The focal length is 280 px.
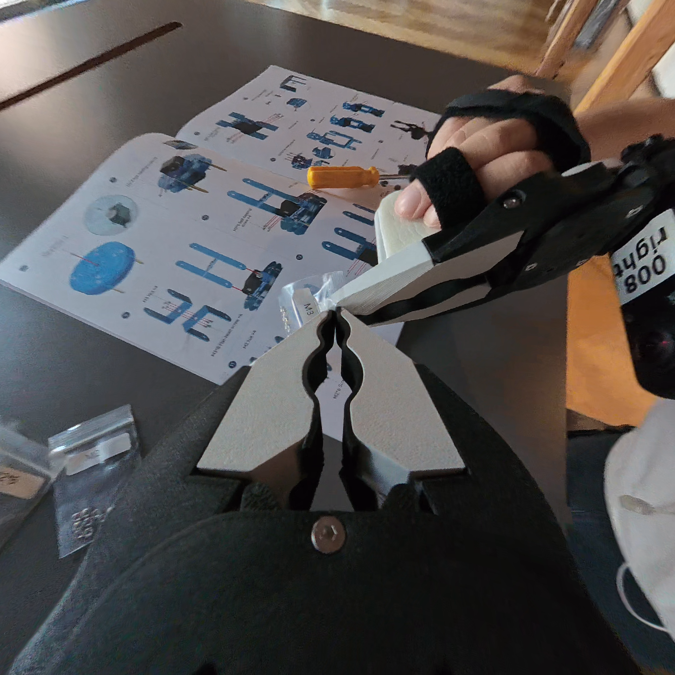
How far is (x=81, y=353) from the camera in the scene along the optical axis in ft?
0.60

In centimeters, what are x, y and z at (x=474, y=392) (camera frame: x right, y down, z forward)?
(9.4, 3.7, 19.3)

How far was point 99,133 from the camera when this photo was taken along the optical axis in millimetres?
292

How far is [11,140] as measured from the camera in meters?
0.28

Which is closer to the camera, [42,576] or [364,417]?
[364,417]

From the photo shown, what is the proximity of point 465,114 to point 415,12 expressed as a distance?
5.92m

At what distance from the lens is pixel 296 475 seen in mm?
73

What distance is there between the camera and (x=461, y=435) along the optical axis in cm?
7.2

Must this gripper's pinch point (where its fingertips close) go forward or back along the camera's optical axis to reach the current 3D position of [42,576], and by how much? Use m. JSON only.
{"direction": "back", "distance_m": 0.020}

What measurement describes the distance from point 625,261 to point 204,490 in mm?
208

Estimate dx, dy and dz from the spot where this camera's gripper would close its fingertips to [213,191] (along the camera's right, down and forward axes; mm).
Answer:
(-107, -113, 94)

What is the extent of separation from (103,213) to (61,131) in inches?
5.95

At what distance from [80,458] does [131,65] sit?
0.48 metres

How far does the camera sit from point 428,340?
8.24 inches

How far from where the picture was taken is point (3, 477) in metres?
0.15

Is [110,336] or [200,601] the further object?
[110,336]

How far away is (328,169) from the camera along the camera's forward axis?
259mm

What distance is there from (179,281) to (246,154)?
0.17 m

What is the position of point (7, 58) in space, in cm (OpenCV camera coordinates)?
(-40.5, -34.2, 34.7)

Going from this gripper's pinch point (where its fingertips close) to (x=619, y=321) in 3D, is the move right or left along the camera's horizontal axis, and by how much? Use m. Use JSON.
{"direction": "right", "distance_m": 1.716}

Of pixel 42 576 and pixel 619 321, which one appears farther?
pixel 619 321

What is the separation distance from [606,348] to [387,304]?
6.916 feet

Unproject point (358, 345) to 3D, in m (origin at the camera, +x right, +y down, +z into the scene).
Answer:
(0.008, 0.003, 0.105)

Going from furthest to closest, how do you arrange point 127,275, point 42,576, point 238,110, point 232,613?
point 238,110
point 127,275
point 42,576
point 232,613

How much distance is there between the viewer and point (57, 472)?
0.498 feet

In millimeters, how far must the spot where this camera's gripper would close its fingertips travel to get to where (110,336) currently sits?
158

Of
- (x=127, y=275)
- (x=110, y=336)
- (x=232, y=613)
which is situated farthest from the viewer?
(x=127, y=275)
